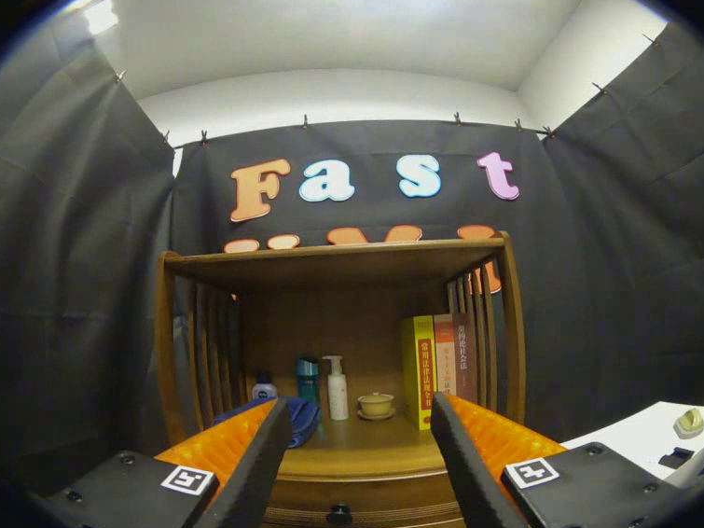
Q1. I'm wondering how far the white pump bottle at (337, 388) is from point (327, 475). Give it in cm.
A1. 31.0 cm

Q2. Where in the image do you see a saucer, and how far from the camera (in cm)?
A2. (376, 418), 62.3 cm

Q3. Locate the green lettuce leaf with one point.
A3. I can't answer that: there isn't a green lettuce leaf in the photo.

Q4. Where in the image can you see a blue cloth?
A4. (299, 418)

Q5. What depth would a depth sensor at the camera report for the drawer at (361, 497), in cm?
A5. Roughly 32.7 cm from the viewpoint.

